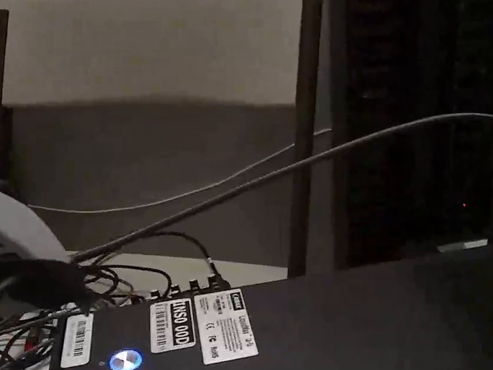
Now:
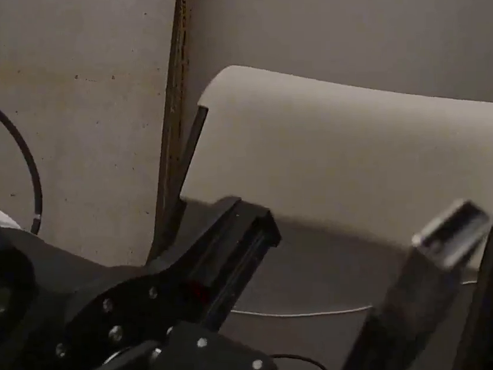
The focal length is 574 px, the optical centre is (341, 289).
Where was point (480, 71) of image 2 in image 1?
out of view
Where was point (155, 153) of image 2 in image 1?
out of view
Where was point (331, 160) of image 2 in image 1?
[140, 31]
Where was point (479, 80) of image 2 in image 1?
out of view
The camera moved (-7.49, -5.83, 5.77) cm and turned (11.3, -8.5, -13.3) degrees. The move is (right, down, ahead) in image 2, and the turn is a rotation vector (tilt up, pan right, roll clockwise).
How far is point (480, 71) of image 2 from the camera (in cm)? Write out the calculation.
In image 1: out of view, so can't triangulate
Estimated depth ≈ 101.4 cm
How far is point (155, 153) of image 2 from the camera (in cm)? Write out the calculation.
In image 1: out of view, so can't triangulate
Estimated depth ≈ 88.7 cm
